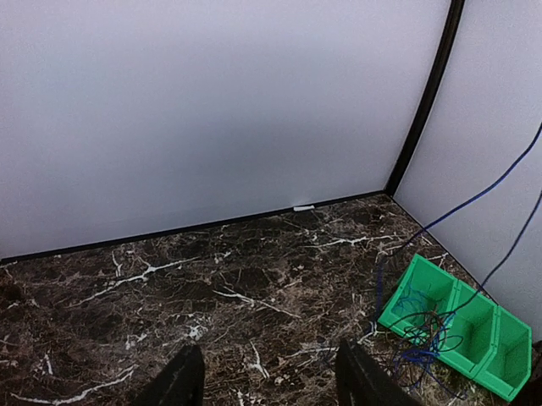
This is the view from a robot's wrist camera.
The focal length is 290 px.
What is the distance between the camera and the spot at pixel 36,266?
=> 46.8 cm
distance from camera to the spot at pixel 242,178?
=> 66.1 cm
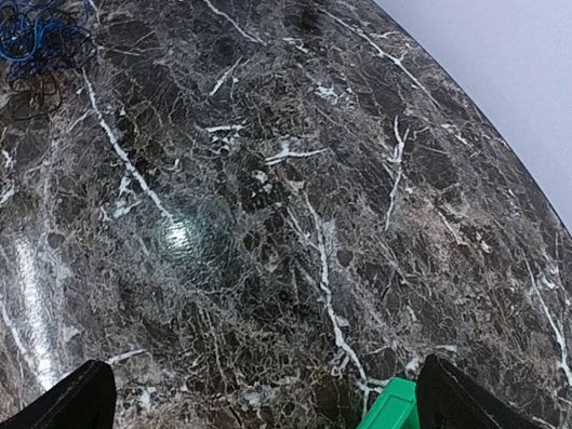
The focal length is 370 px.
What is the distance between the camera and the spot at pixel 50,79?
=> 37.0 cm
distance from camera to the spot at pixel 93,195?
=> 30.9 cm
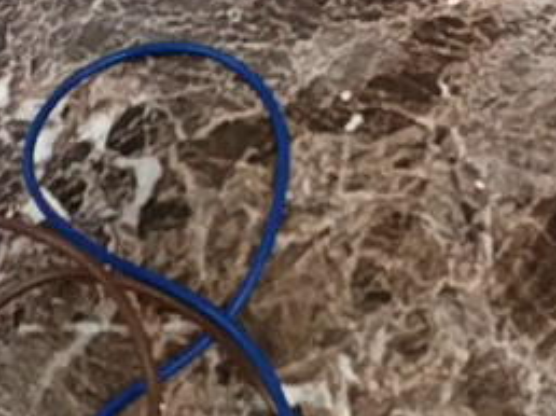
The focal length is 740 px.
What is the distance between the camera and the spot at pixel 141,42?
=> 12.5 cm
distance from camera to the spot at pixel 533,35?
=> 12.8 cm
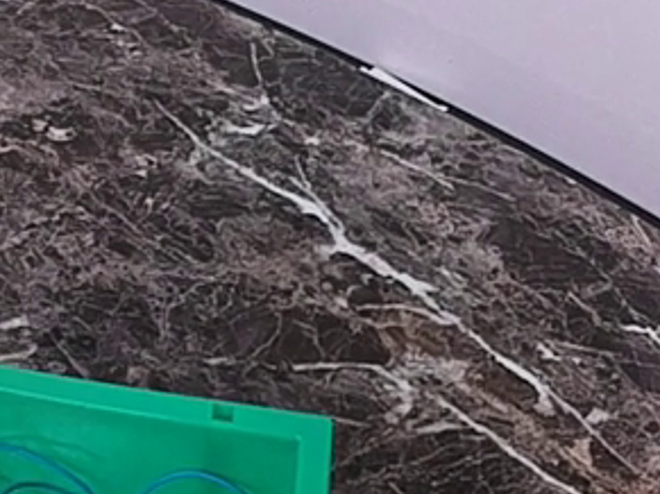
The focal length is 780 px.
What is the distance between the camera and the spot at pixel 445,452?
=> 33.3 cm
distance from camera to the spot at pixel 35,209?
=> 37.8 cm
